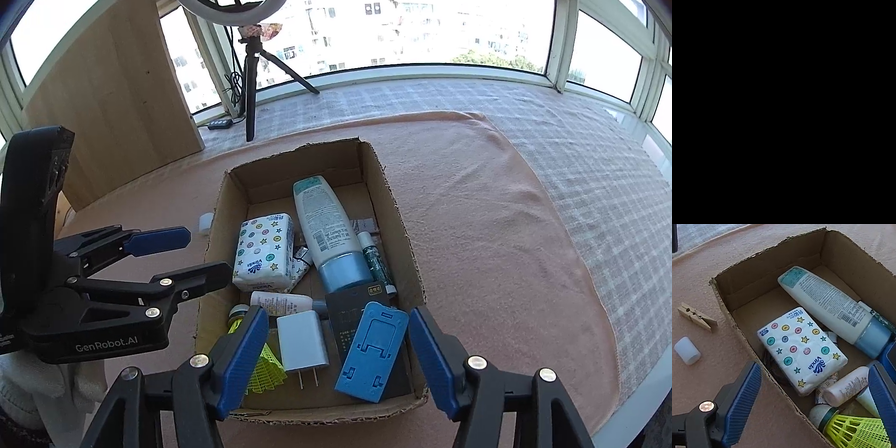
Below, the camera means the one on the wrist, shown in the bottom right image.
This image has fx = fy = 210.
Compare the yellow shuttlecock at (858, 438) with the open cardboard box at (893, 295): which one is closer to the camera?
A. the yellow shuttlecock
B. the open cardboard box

A.

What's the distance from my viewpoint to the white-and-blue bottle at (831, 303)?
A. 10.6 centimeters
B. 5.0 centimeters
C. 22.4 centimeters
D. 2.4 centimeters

C.

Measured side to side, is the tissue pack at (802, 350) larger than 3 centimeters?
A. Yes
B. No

A.

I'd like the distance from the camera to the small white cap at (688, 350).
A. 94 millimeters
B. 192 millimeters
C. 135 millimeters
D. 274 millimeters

B.

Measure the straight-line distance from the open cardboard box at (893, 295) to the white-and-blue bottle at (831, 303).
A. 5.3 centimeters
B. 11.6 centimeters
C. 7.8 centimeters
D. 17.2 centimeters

C.

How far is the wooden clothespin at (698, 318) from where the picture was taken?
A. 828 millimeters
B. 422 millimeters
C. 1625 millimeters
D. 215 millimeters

D.

